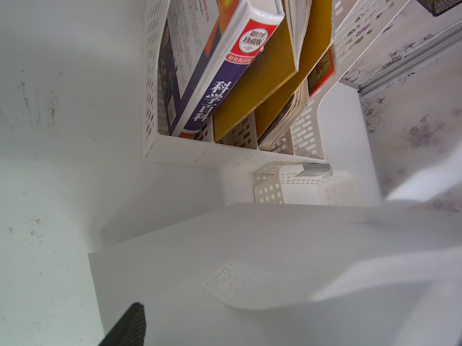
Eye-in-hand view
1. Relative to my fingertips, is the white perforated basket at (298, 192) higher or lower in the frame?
Higher
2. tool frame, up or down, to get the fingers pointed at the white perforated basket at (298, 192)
Down
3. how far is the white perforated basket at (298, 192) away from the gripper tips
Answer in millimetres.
Around 445 millimetres
